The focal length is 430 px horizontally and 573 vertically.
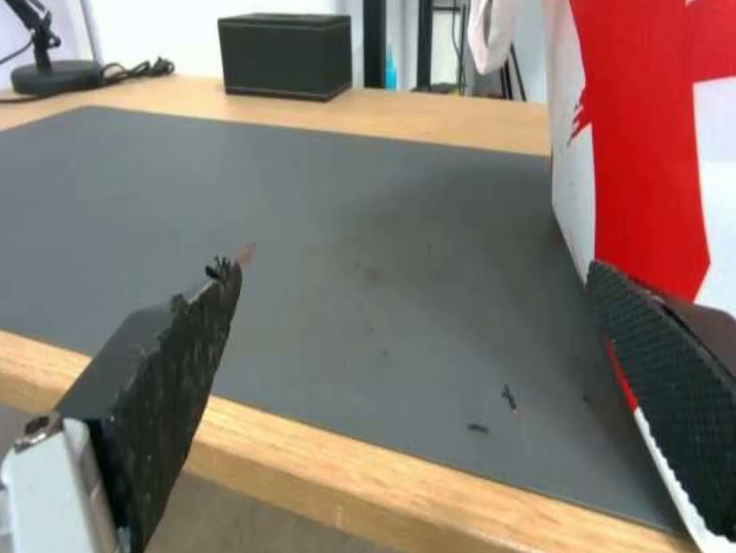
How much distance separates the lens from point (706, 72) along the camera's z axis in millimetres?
151

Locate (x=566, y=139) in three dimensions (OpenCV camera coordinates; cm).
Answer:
(11.6, -6.0, 24.4)

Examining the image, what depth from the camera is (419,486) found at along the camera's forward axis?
7.94 inches

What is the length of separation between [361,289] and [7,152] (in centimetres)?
52.2

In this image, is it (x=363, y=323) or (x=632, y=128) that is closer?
(x=632, y=128)

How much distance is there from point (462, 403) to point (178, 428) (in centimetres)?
17.4

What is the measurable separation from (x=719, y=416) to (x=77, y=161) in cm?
62.8

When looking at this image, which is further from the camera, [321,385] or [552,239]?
[552,239]

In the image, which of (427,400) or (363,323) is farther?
(363,323)

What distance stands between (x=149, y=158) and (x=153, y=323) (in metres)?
0.505

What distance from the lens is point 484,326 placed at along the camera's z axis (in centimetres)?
28.3

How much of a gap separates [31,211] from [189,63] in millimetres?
587

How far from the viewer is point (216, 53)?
0.905 meters

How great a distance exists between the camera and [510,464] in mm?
207

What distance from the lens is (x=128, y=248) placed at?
374 mm

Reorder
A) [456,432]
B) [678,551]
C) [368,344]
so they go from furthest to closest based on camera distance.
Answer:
1. [368,344]
2. [456,432]
3. [678,551]

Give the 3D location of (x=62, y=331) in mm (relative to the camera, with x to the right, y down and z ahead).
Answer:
(-206, 28, 296)

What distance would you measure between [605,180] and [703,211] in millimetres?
55

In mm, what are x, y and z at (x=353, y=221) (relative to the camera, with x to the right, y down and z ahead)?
(-12, -38, 397)

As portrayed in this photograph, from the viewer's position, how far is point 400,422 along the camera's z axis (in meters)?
0.229

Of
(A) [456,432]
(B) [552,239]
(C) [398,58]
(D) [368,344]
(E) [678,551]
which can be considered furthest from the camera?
(C) [398,58]

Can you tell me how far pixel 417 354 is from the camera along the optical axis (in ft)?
0.871

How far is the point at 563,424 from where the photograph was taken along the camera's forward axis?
0.223 m
